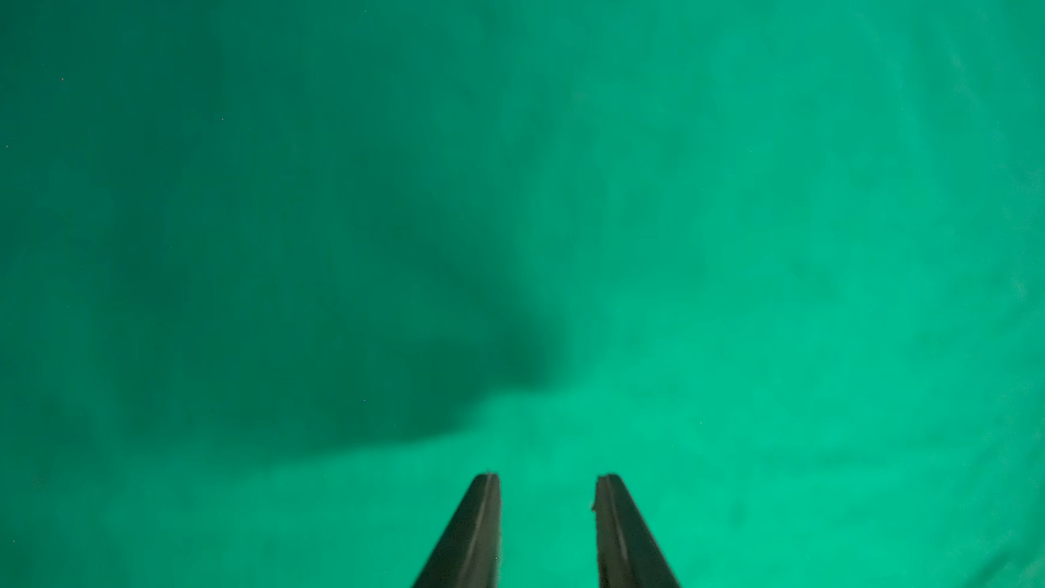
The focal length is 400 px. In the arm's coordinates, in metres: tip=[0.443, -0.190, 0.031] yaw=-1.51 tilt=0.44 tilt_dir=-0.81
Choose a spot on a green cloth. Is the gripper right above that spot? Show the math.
Green cloth: pixel (554, 202)
Where the gripper would land: (526, 440)
Gap right in the picture: about 0.009 m
Gap up in the picture: about 0.064 m
Picture right, in the arm's axes = (cos(yaw), sin(yaw)) = (cos(-1.51), sin(-1.51)) = (0.061, -0.998)
Picture up, in the arm's axes = (-sin(yaw), cos(yaw)) = (0.998, 0.061)
Move = gap right * picture right + gap up * picture up = 0.009 * (0.061, -0.998) + 0.064 * (0.998, 0.061) = (0.064, -0.005) m
New position = tip + move = (0.443, -0.190) + (0.064, -0.005) = (0.507, -0.195) m
Length of the move = sqrt(0.064^2 + (-0.005)^2) = 0.064 m
Lined up (within 0.02 m)? 0.064 >= 0.02, so no
